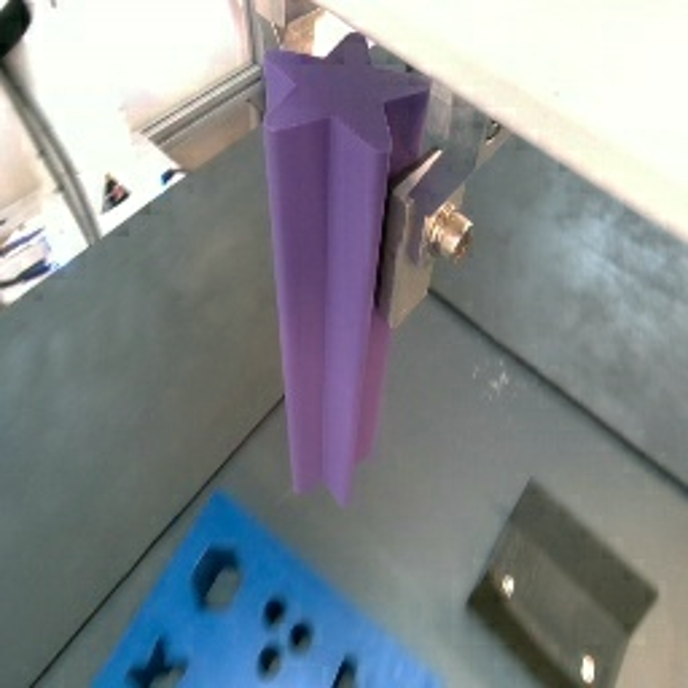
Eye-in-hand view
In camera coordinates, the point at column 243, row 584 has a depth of 0.35 m.
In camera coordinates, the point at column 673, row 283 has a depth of 0.44 m.
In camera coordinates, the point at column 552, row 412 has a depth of 0.48 m.
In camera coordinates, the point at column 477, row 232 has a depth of 0.54 m.
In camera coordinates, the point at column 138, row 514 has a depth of 0.40 m.
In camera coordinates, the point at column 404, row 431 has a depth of 0.48 m.
